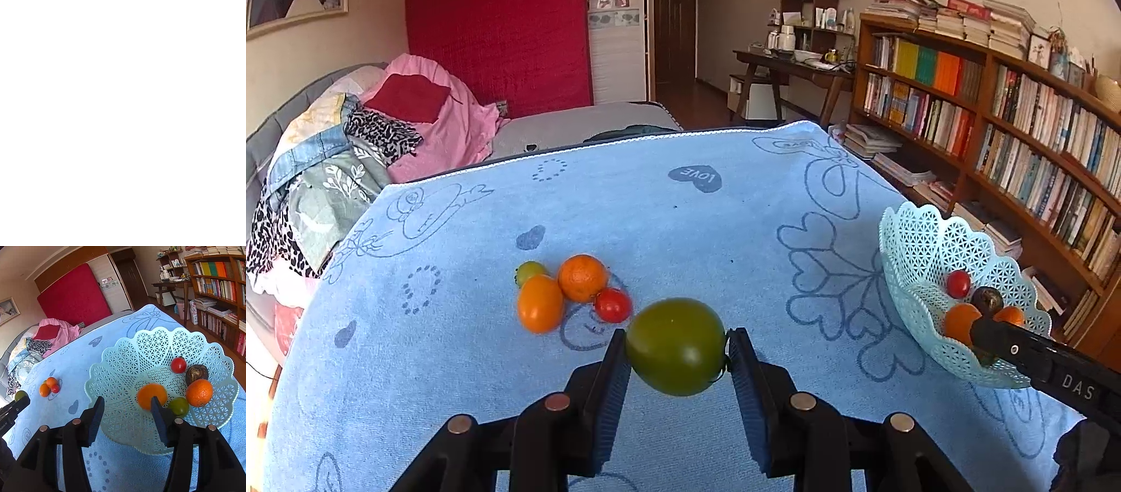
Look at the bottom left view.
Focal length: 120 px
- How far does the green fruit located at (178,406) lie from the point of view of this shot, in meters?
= 0.126
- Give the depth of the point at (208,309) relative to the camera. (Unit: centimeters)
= 107.9
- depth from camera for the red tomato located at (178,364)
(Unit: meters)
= 0.179
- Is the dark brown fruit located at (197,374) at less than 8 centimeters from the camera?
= No.
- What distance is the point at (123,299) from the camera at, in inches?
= 115.8
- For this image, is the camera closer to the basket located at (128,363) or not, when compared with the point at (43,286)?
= Yes.
